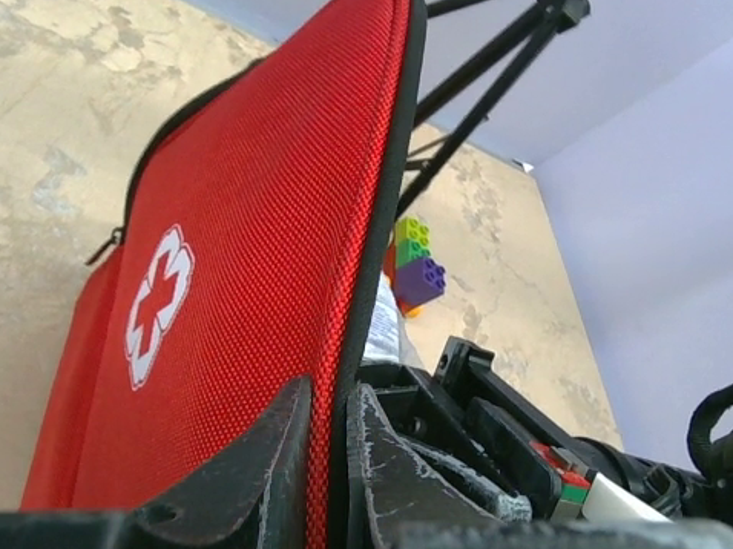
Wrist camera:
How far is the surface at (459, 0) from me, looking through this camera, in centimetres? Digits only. 49.5
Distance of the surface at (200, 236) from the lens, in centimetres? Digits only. 20.2
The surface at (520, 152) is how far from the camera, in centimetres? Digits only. 99.8
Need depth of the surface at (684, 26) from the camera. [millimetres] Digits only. 818
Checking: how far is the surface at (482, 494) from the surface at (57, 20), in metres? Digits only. 0.521
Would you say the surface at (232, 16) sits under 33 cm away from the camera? No.
